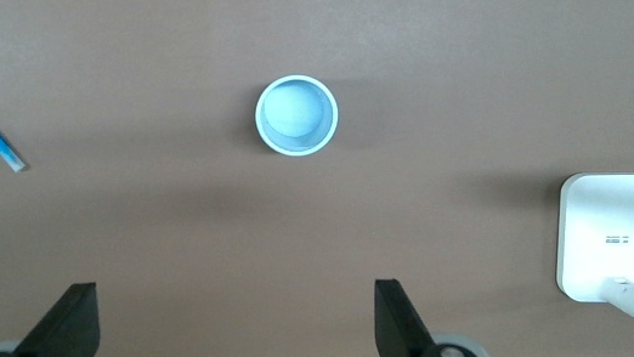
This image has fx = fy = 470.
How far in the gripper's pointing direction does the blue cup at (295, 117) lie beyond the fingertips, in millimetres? Still 446mm.
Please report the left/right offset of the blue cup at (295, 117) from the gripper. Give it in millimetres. Estimate: 51mm to the right.
